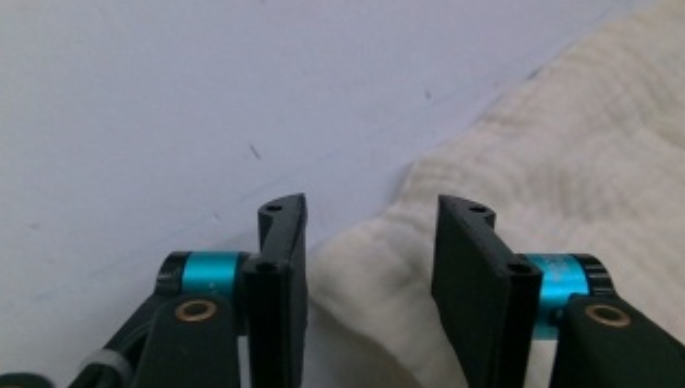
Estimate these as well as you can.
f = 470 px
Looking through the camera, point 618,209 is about 148 millimetres away.
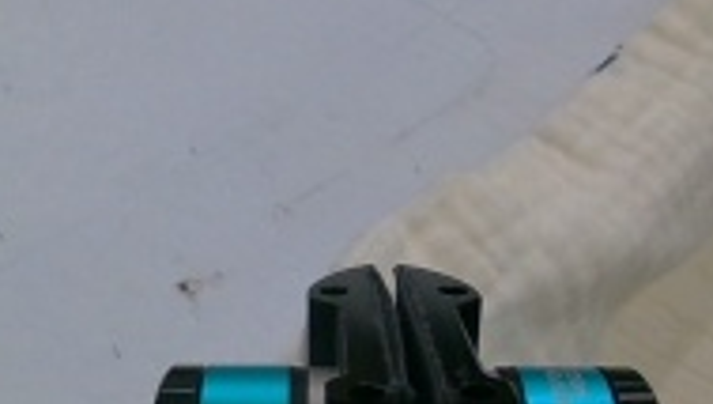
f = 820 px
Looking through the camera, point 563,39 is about 335 millimetres away.
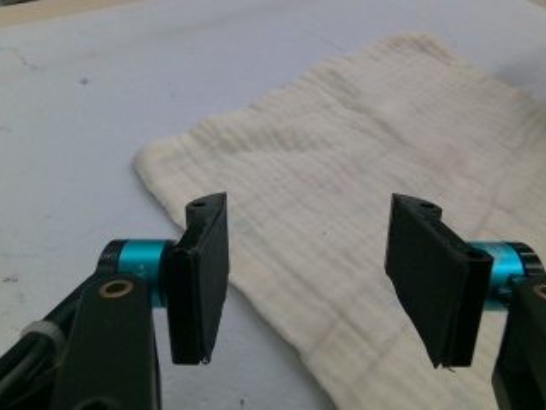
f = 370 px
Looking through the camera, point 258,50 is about 297 millimetres away.
